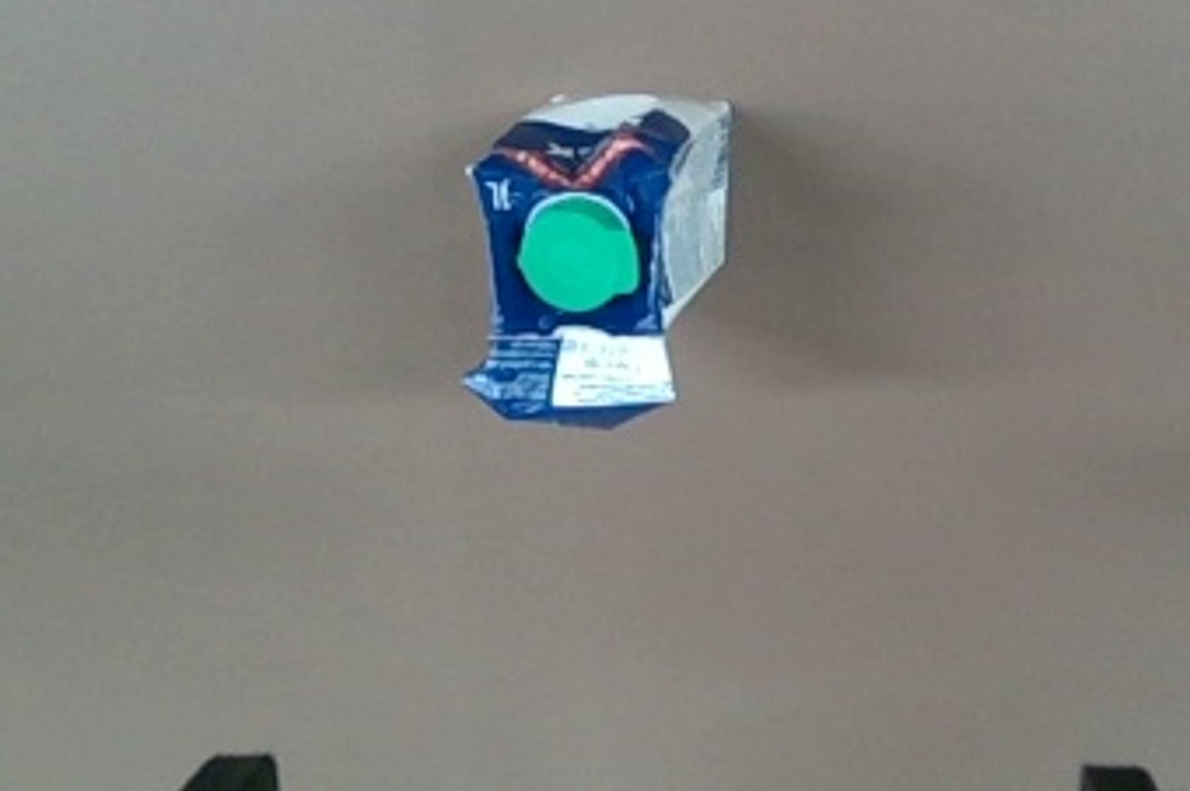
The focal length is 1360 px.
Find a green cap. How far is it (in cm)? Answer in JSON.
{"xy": [582, 264], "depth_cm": 38.9}
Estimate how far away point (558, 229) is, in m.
0.387
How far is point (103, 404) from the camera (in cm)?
60.9
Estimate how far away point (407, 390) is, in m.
0.604
